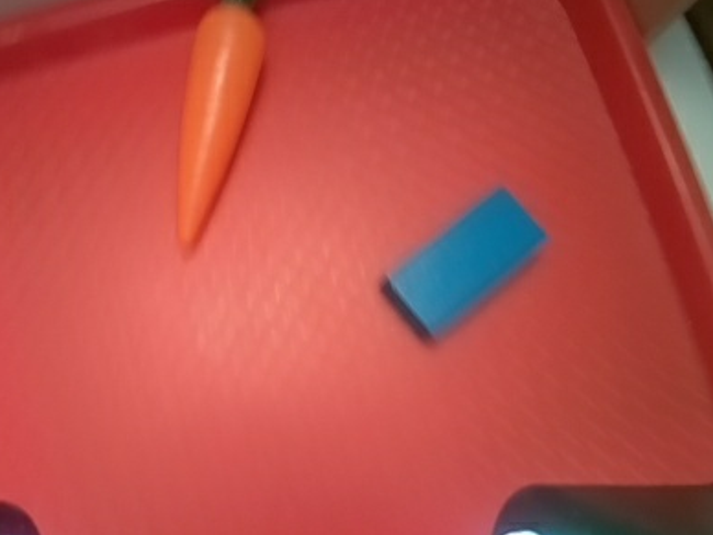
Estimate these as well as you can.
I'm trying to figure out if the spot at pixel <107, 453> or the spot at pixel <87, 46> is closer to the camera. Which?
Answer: the spot at pixel <107, 453>
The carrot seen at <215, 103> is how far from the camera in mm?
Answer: ~256 mm
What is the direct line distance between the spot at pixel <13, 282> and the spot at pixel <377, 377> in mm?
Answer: ~162 mm
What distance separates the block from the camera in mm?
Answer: ~259 mm
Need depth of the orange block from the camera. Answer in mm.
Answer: orange block not visible
